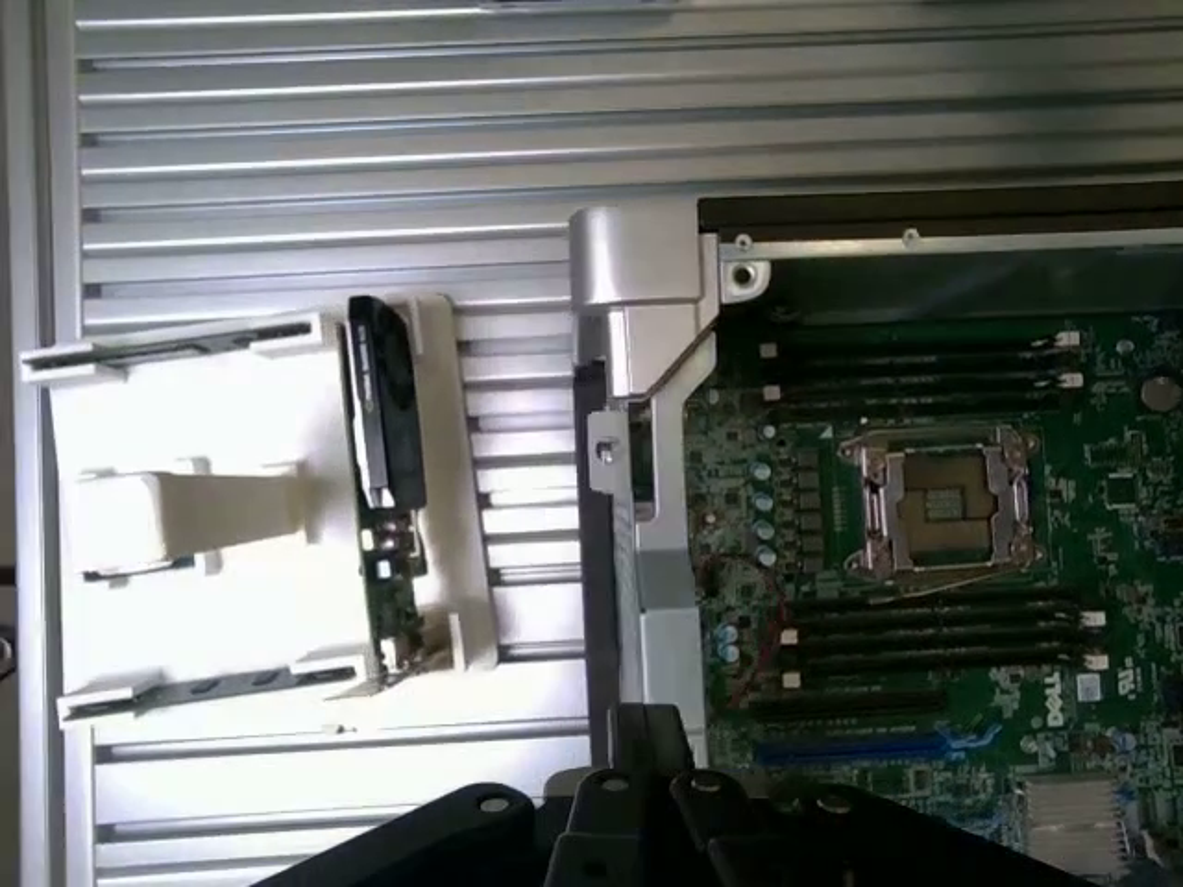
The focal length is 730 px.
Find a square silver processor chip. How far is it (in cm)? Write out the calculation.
Position in the image: (947, 507)
Edges: (863, 505), (1028, 495)
Size in pixels = √((1028 − 863)² + (505 − 495)²) = 165 px
Physical size ≈ 8.3 cm
Distance = focal length × physical size / size in pixels = 730 × 8.3 / 165 = 36.7 cm
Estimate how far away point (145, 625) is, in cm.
36.3
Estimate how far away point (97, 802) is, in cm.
36.9
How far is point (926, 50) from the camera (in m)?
0.384
